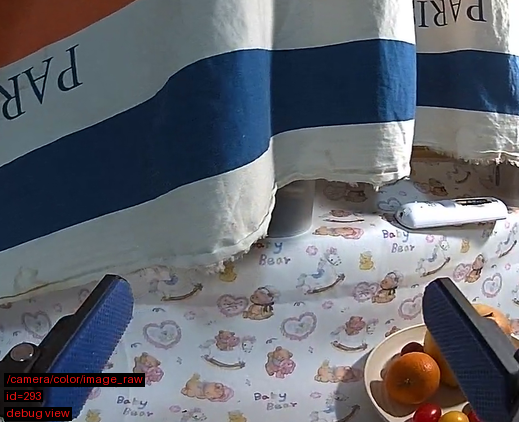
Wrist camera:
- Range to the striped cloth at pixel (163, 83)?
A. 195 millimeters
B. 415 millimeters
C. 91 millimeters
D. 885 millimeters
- A
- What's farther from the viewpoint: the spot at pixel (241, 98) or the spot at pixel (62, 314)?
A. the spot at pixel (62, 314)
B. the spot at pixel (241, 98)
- A
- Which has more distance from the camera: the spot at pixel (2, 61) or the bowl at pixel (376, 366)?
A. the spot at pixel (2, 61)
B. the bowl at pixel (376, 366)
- B
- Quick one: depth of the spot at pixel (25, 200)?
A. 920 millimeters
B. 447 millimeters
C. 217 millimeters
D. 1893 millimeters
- C
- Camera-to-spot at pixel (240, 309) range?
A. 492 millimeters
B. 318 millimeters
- B
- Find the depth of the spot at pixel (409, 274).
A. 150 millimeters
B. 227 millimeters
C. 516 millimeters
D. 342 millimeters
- D
